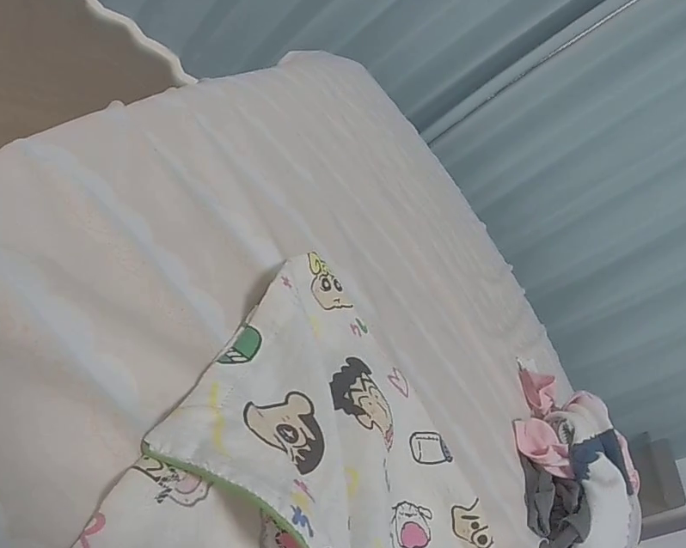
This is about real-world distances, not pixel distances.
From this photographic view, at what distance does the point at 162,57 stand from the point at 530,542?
159.3cm

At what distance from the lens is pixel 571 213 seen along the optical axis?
143.2 centimetres

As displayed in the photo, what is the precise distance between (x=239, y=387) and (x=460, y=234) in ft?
2.398

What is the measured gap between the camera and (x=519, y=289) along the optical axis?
47.50 inches

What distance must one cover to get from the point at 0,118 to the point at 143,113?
2.283 ft

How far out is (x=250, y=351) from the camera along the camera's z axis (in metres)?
0.224

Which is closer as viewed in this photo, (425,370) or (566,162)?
(425,370)

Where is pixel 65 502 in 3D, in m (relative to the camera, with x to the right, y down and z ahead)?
(-0.085, 0.070, 0.108)

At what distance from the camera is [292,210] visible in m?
0.365

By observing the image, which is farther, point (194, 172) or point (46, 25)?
point (46, 25)

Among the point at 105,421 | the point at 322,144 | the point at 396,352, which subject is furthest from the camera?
the point at 322,144

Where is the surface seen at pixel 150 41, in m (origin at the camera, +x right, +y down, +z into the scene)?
(-0.561, -0.800, 1.369)

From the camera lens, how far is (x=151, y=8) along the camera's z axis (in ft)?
4.355

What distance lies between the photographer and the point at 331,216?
0.422m

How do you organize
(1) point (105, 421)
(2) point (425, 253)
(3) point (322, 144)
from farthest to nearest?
(2) point (425, 253) > (3) point (322, 144) > (1) point (105, 421)

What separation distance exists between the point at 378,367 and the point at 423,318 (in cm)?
17.3

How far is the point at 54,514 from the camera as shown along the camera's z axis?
4.04 inches

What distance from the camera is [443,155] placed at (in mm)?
1415

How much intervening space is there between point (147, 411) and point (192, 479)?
0.109ft

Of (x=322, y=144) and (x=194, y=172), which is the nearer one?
(x=194, y=172)

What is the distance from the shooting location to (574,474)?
21.81 inches

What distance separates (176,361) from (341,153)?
428 millimetres

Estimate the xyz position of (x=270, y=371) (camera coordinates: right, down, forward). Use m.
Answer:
(-0.036, 0.049, 0.225)
